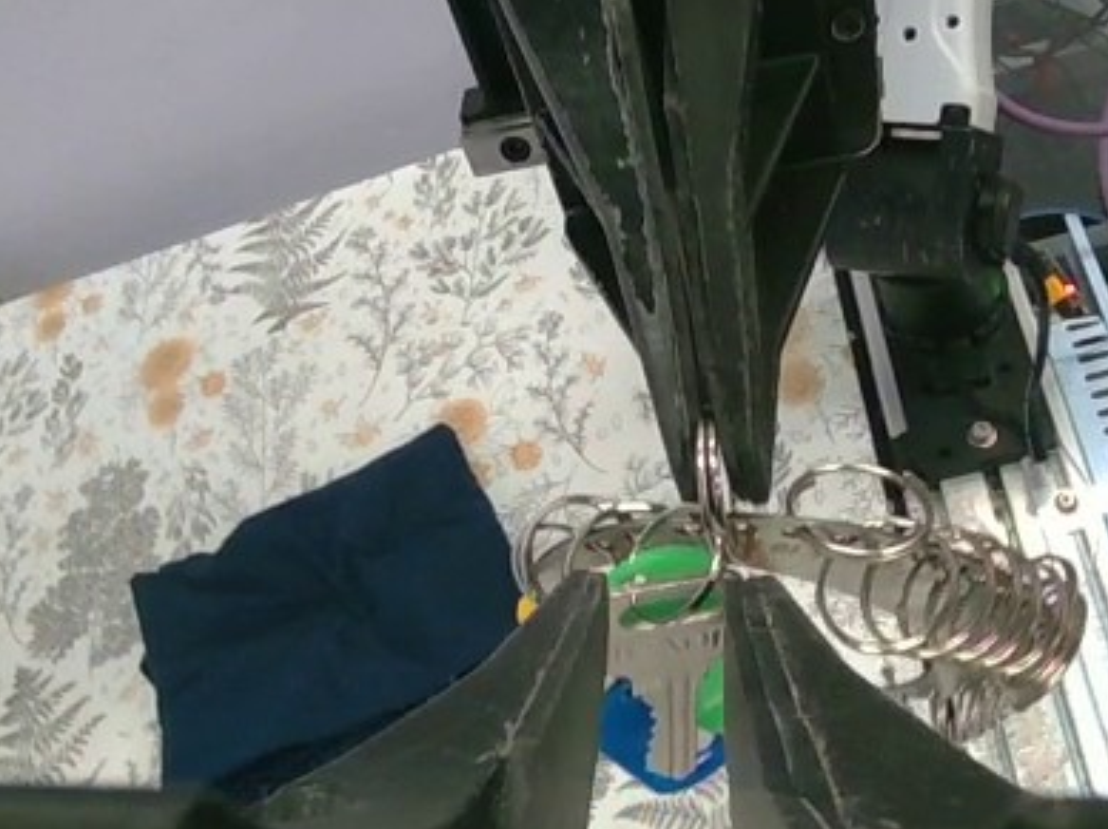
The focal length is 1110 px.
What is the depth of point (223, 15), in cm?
75.3
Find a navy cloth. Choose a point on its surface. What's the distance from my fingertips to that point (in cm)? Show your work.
Where the fingertips would meet: pixel (655, 598), depth ≈ 14.9 cm
Navy cloth: pixel (351, 599), depth ≈ 60.1 cm
Forward = object depth − fingertip depth = 60.1 − 14.9 = 45.2 cm
Right of the fingertips ≈ -17.7 cm
Down from the fingertips ≈ 5.8 cm
Distance = √(forward² + right² + down²) = √(45.2² + (-17.7)² + 5.8²) = 48.9 cm
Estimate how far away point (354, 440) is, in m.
0.70
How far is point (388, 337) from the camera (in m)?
0.74
